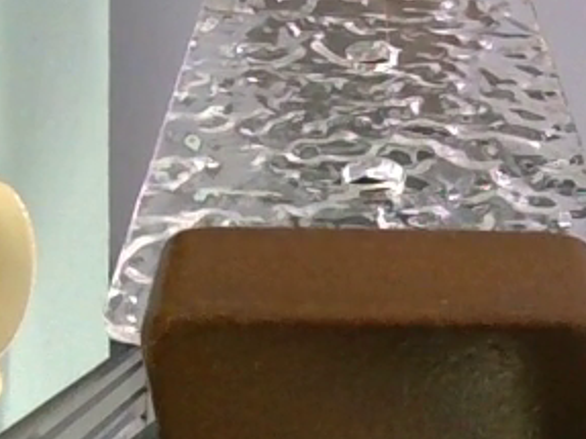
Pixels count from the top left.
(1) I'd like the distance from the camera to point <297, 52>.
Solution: 18.9 cm
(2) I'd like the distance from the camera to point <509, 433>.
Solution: 10.6 cm
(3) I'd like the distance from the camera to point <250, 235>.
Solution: 10.9 cm
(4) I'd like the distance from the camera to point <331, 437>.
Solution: 10.7 cm
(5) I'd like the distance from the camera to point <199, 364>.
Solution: 10.2 cm
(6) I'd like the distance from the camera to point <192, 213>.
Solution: 13.9 cm
